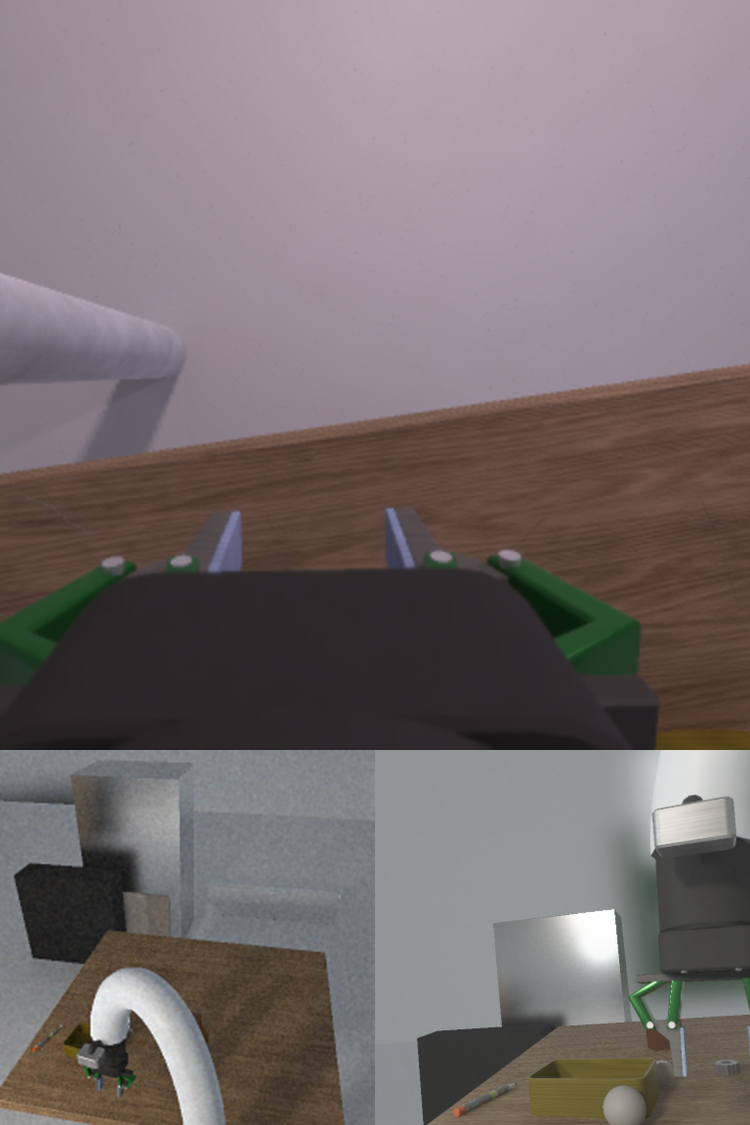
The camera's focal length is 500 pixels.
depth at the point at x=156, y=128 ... 82.3 centimeters
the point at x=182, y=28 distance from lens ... 82.8 centimeters
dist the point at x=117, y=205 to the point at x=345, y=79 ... 45.5 centimeters
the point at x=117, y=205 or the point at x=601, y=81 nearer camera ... The point at x=117, y=205
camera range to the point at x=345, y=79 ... 87.2 centimeters
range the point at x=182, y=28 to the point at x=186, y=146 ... 20.6 centimeters
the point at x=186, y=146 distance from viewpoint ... 83.1 centimeters
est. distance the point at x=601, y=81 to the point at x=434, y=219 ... 38.8 centimeters
